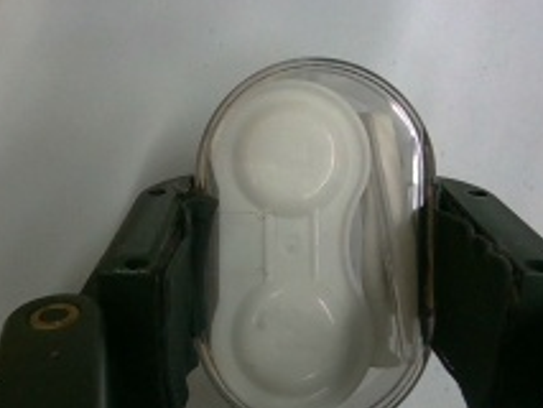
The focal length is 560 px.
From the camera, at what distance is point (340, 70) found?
0.292ft

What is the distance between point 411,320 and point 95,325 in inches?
1.79

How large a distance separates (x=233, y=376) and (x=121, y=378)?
15mm

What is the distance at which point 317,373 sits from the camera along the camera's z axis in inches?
3.05

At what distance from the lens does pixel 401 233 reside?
82mm

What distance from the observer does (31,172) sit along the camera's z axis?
13.6 cm

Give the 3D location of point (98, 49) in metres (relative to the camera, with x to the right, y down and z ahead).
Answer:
(-0.044, -0.040, 0.141)

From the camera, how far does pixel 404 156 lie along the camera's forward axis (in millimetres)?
85

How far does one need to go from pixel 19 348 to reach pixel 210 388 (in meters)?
0.076

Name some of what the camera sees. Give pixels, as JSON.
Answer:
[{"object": "clear oval plastic case", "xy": [312, 246]}]

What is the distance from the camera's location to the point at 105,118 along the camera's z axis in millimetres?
138

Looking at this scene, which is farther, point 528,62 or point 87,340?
point 528,62

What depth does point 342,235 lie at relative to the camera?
7.9 centimetres

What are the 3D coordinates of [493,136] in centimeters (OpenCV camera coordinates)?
(5.7, -1.7, 14.4)

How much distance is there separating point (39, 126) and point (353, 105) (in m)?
0.088

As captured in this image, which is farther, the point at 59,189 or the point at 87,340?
the point at 59,189

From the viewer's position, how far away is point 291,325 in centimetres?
7.7

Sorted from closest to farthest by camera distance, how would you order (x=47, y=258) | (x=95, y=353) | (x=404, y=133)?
(x=95, y=353)
(x=404, y=133)
(x=47, y=258)
